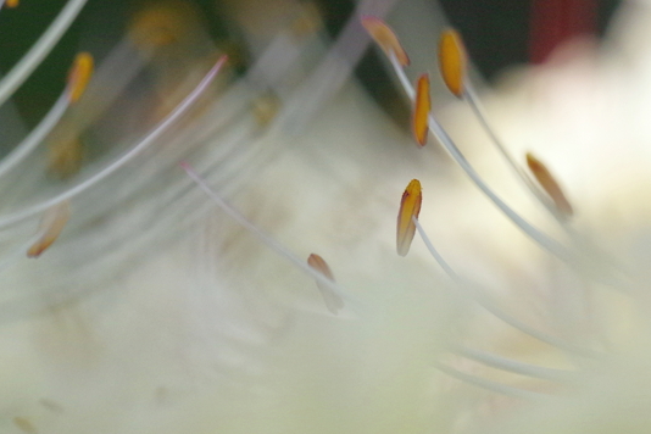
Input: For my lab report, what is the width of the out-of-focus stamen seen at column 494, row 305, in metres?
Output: The out-of-focus stamen seen at column 494, row 305: about 0.001 m.
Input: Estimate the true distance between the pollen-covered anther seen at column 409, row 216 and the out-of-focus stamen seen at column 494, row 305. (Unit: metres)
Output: Roughly 0.011 m in a straight line.
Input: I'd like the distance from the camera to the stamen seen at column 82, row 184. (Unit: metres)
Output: The camera is 0.225 m from the stamen seen at column 82, row 184.
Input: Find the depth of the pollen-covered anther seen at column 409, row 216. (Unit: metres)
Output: Depth: 0.188 m.
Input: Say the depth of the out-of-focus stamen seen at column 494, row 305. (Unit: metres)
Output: The out-of-focus stamen seen at column 494, row 305 sits about 0.191 m away.
